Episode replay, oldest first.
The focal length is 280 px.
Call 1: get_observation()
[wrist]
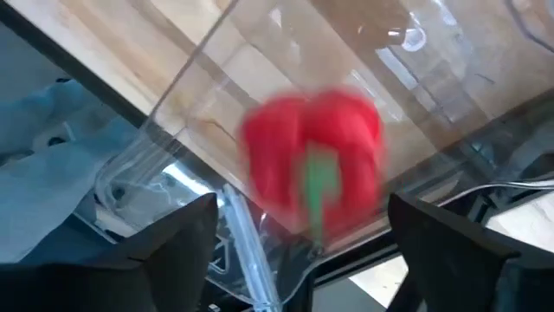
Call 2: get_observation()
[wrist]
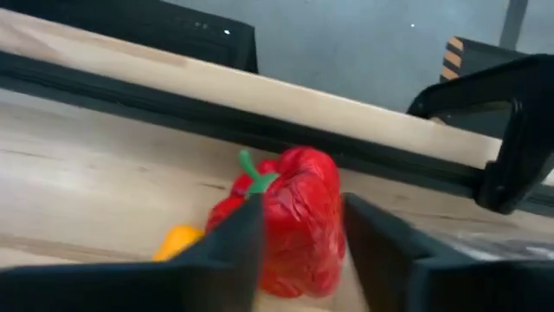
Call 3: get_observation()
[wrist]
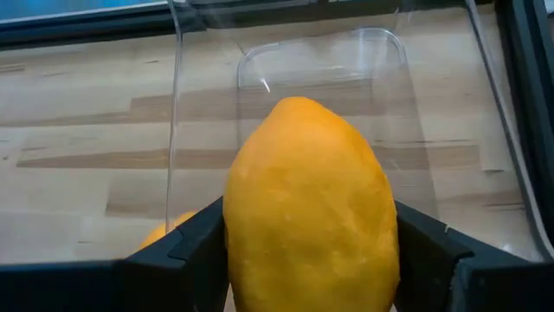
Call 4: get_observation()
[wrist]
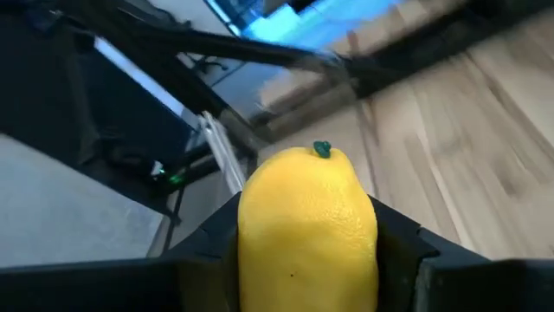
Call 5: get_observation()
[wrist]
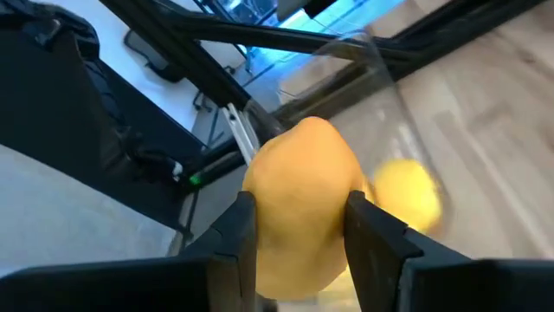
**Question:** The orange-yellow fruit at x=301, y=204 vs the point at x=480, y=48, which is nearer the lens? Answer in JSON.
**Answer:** {"answer": "orange-yellow fruit at x=301, y=204"}

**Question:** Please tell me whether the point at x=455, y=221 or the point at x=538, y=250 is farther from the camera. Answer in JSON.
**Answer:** {"answer": "point at x=455, y=221"}

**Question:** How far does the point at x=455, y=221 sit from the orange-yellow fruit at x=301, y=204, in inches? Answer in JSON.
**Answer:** {"answer_in": 7.9}

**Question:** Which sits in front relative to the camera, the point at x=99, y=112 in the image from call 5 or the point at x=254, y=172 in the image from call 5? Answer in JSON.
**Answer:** {"answer": "point at x=254, y=172 in the image from call 5"}

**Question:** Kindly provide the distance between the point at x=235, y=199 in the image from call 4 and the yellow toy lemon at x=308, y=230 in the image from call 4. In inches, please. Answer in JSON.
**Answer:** {"answer_in": 1.3}

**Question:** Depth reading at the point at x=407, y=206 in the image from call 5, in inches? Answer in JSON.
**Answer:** {"answer_in": 8.9}

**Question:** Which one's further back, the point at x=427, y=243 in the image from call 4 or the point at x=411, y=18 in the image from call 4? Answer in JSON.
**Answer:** {"answer": "point at x=411, y=18 in the image from call 4"}

